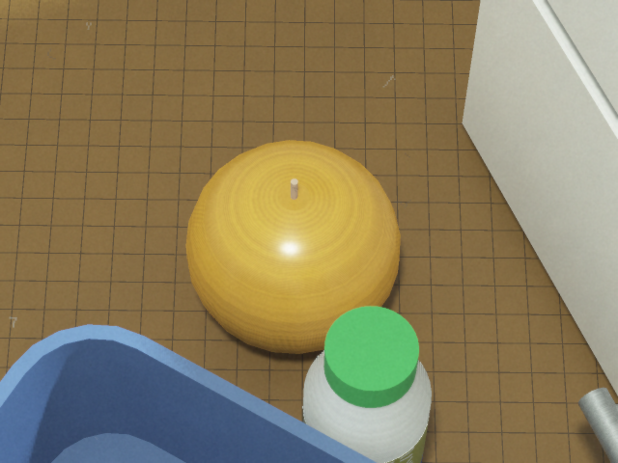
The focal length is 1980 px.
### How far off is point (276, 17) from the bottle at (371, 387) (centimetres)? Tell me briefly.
The estimated distance from point (276, 17) to the bottle at (371, 387) is 24.9 cm.

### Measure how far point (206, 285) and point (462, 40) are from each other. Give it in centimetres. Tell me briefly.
As the crow flies, point (206, 285) to point (462, 40) is 17.9 cm.

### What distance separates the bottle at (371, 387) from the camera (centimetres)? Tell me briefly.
The bottle at (371, 387) is at a depth of 62.0 cm.

